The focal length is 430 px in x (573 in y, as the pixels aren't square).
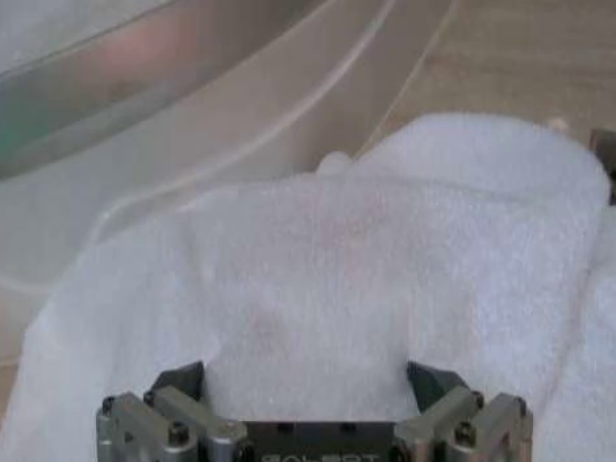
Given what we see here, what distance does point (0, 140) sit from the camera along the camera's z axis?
243 millimetres

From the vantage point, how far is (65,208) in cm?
27.9

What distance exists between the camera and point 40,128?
0.247 metres

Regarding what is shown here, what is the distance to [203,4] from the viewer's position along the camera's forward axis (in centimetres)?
26.8
